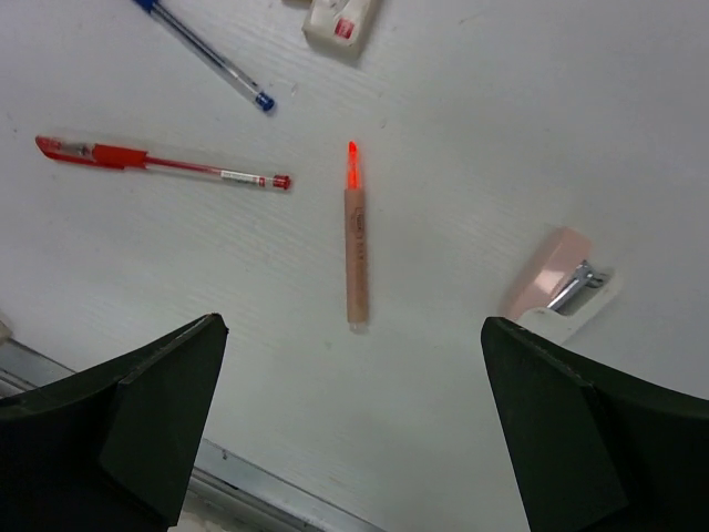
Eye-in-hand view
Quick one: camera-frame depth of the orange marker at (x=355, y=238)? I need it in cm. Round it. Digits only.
24

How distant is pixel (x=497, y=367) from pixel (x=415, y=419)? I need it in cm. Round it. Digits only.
14

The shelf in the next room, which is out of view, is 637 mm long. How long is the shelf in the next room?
The shelf in the next room is 637 mm long.

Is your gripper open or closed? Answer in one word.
Open

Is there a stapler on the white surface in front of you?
Yes, there is a pink and white stapler on the right side.

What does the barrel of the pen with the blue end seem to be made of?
It seems to be made of clear plastic.

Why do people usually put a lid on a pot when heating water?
A lid keeps the heat in so the water boils sooner.

